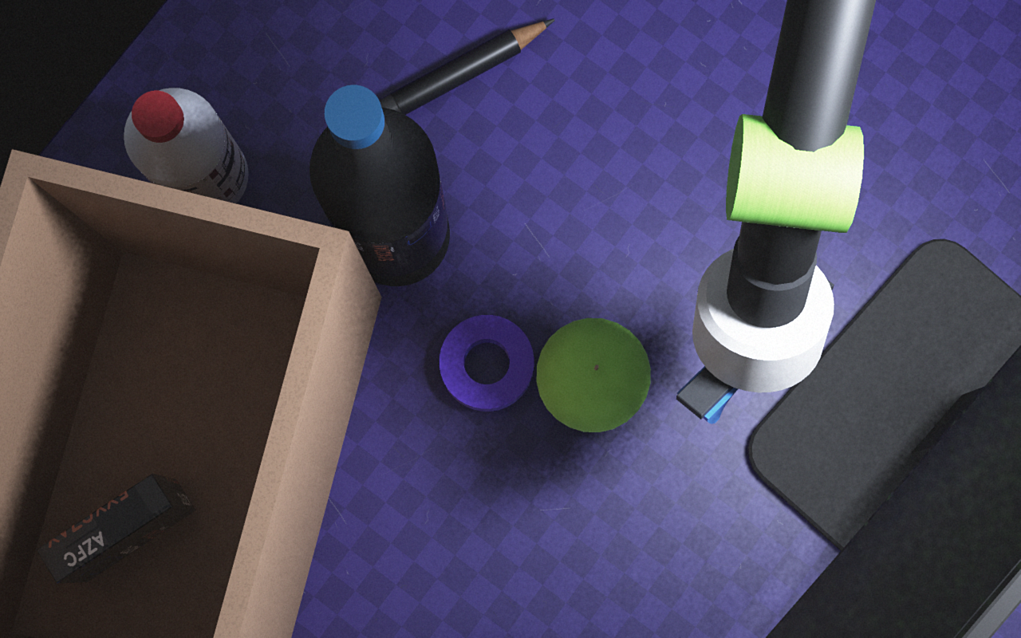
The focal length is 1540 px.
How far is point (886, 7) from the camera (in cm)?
112.3
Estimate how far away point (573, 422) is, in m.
1.027
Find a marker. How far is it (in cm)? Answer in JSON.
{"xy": [462, 68], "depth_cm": 109.8}
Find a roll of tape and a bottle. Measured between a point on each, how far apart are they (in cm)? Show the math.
Roll of tape: pixel (475, 336), depth ~ 106.7 cm
Bottle: pixel (185, 145), depth ~ 97.7 cm
Difference across the image ~ 22.0 cm
Depth difference = 106.7 - 97.7 = 9.0 cm
Distance = sqrt(difference across the image**2 + depth difference**2) = sqrt(22.0**2 + 9.0**2) = 23.8 cm
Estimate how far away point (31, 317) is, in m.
0.941
